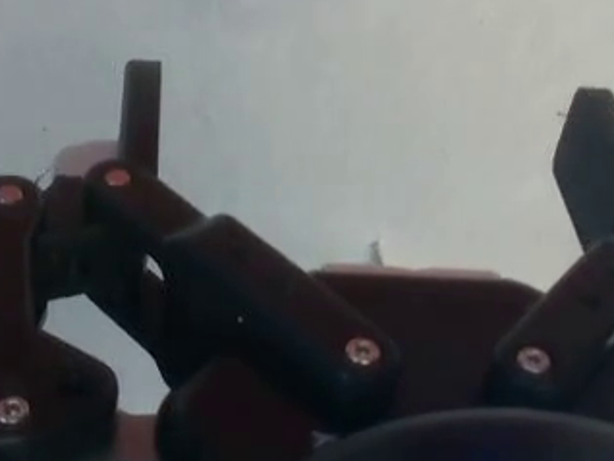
The spot at pixel (x=586, y=76) from the spot at pixel (x=487, y=26), distance, in metres? Return JSON.
=> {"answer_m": 0.05}
Which sits in front relative to the camera, the spot at pixel (x=487, y=26) or the spot at pixel (x=547, y=257)? Return JSON.
=> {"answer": "spot at pixel (x=487, y=26)"}
Tell me the distance between the spot at pixel (x=192, y=16) and the spot at pixel (x=547, y=257). I need it in metres. Return JSON.
=> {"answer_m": 0.21}
